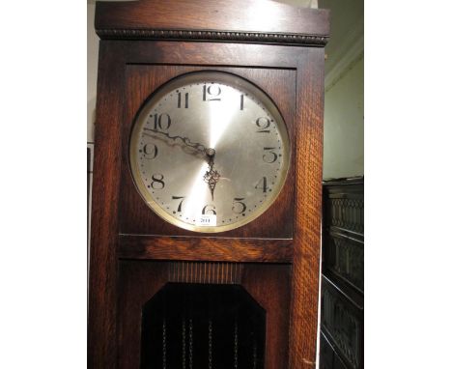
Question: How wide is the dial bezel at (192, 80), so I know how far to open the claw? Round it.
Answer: I'd put it at 27 centimeters.

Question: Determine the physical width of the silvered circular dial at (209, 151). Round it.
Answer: It's about 26 centimeters across.

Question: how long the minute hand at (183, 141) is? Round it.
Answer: About 11 centimeters.

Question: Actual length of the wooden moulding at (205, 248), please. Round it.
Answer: 28 centimeters or so.

